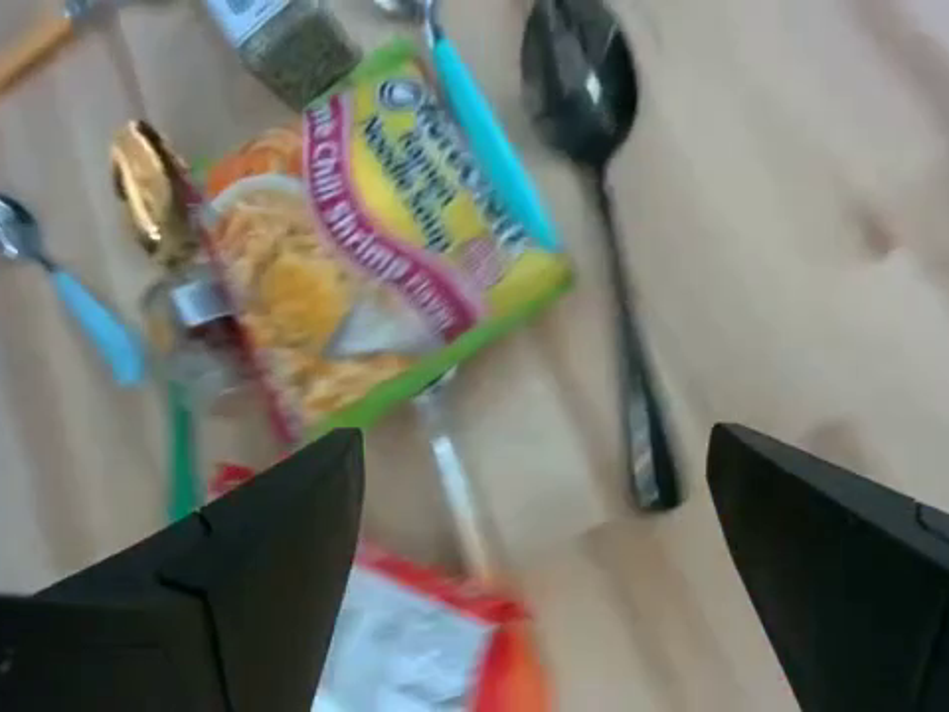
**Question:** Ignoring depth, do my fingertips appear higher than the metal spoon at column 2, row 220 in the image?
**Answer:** no

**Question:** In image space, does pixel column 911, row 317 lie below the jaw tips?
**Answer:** no

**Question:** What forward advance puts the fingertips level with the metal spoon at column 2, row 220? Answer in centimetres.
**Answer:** 23.0 centimetres

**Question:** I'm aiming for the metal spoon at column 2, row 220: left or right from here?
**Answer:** left

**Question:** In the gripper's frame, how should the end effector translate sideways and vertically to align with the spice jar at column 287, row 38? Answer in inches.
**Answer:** left by 3.7 inches and up by 3.3 inches

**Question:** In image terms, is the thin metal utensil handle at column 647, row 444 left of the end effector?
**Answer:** no

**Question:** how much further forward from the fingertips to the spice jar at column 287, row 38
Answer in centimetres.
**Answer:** 19.8 centimetres

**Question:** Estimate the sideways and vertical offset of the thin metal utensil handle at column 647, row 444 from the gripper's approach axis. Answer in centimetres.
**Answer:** right by 4.7 centimetres and down by 5.8 centimetres

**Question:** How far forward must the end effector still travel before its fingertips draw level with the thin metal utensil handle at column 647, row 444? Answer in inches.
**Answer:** 4.4 inches

